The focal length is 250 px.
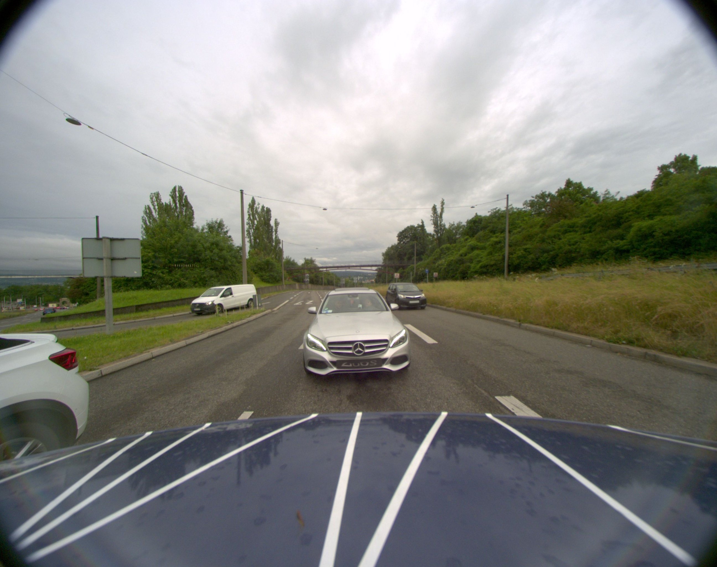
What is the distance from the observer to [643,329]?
547 cm

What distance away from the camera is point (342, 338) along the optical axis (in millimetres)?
3910

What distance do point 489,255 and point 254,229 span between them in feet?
190

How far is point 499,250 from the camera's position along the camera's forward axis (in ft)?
128

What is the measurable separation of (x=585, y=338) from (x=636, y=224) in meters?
23.0

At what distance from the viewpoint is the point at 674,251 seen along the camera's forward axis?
18.4 meters

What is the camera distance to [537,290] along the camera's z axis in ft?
32.2

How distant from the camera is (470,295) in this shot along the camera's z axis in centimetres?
1367

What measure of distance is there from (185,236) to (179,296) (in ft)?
36.2

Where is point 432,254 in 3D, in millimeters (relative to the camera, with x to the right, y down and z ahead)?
(19985, -8842, 69330)

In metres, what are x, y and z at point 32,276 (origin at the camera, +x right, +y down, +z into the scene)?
(-66.15, -1.94, 50.93)

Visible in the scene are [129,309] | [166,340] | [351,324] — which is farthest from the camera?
[129,309]

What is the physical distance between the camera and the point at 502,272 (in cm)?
3597

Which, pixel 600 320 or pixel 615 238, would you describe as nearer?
pixel 600 320

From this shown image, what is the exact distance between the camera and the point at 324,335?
4199 millimetres

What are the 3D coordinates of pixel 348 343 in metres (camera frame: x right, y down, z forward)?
(-0.17, 0.88, 3.87)

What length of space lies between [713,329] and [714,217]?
21321 millimetres

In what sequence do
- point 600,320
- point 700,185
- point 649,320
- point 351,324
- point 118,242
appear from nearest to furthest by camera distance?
1. point 351,324
2. point 649,320
3. point 600,320
4. point 118,242
5. point 700,185

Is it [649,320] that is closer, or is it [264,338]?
[649,320]

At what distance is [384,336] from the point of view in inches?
165

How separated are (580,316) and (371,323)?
6.20 metres

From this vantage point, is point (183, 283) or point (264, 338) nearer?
point (264, 338)

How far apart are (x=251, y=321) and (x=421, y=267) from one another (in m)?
58.4
